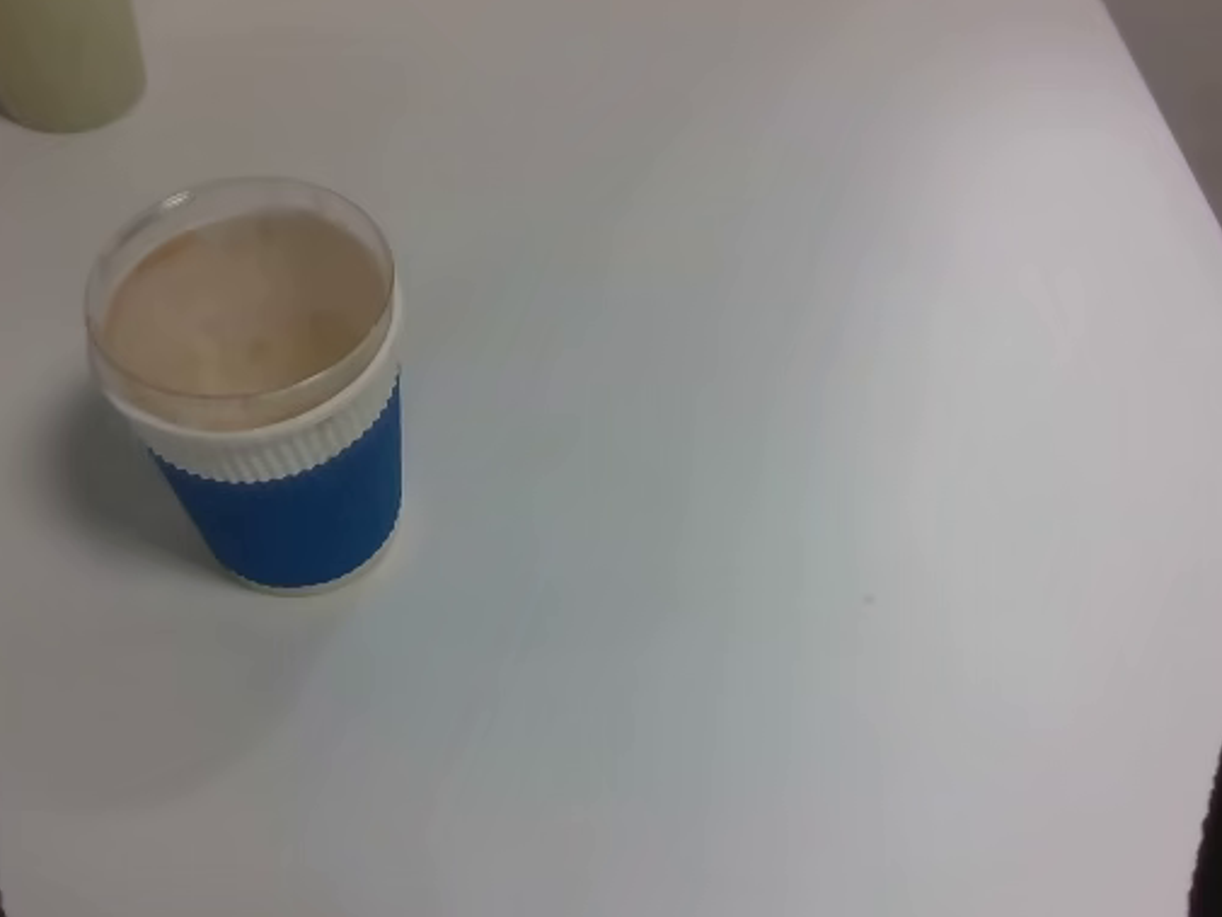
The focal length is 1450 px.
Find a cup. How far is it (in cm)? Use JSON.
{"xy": [286, 475], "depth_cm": 34.4}
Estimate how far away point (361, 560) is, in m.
0.398
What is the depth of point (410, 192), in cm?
50.1
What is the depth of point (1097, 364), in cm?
44.8
